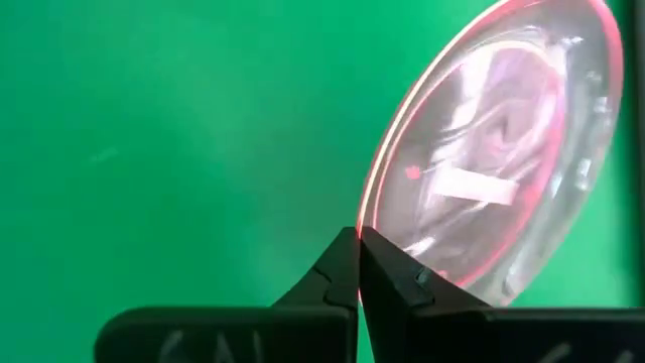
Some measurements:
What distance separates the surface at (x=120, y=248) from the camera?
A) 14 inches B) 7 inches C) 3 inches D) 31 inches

B)

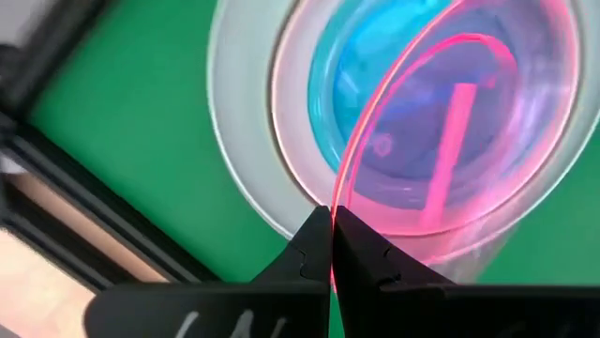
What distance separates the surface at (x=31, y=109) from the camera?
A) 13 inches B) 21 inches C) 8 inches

C)

